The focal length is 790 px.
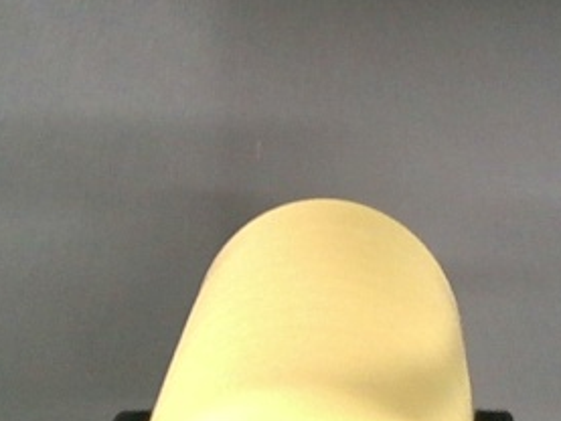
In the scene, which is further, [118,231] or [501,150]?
[118,231]

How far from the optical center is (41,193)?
1.045 feet

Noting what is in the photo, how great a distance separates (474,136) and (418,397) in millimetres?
183

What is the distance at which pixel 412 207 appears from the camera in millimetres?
303

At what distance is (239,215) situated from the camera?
12.25 inches

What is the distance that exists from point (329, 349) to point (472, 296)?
0.617ft

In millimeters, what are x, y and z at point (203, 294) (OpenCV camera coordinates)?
(-17, 19, 179)

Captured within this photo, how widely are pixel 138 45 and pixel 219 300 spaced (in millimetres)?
165

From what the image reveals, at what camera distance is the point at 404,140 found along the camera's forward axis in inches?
11.71

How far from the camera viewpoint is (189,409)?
12.7 centimetres

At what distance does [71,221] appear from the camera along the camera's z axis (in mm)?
320

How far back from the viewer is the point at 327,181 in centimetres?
30.4

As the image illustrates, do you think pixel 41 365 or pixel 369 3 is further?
pixel 41 365

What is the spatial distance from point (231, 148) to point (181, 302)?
67 millimetres

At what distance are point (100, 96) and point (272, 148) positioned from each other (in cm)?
6.9

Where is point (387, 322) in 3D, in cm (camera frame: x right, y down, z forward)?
(2.0, 2.1, 14.6)

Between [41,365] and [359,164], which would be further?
[41,365]

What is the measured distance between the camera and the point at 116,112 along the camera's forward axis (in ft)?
1.009

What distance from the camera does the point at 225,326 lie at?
0.148 m

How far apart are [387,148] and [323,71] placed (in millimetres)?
38

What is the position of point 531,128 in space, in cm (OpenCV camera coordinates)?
(9.6, -3.1, 29.1)
